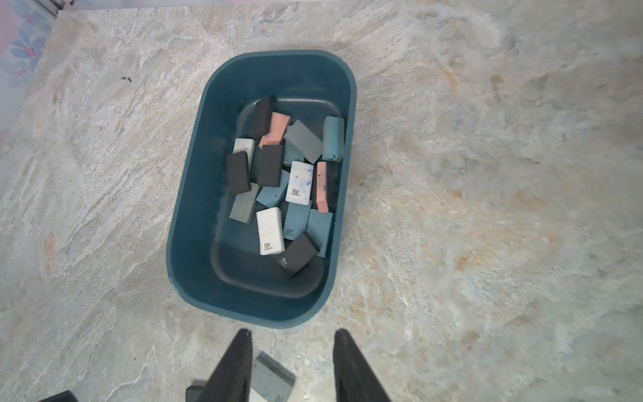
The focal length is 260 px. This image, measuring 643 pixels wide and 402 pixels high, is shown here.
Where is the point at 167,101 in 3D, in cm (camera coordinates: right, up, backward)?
(-22.7, 13.6, -35.0)

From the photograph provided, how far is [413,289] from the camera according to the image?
25.9cm

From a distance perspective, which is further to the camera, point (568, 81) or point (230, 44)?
point (230, 44)

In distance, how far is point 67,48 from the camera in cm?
40.9

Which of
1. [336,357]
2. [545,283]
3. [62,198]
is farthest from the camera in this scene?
[62,198]

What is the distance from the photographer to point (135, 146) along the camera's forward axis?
342mm

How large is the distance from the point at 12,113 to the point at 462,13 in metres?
0.770

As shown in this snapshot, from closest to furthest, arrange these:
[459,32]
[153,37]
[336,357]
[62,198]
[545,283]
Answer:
[336,357] < [545,283] < [459,32] < [62,198] < [153,37]

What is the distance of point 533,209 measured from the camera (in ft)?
0.856

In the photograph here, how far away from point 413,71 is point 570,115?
15.1cm

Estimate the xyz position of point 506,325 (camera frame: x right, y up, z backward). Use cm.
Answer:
(15.9, -10.2, -24.4)

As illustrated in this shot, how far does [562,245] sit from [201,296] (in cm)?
32.7

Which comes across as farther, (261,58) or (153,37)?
(153,37)

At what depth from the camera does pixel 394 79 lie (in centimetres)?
30.7

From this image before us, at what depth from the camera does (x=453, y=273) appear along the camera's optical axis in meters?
0.258

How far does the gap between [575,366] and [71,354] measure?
0.527m

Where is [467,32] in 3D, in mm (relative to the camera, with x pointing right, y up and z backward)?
(162, 177, -307)

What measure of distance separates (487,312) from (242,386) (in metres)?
0.247

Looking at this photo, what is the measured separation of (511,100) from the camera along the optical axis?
28.5 centimetres

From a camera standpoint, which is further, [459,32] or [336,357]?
[459,32]

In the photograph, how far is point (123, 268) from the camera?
30.7 cm

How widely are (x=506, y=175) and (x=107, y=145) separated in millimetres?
509

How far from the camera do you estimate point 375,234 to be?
274 millimetres
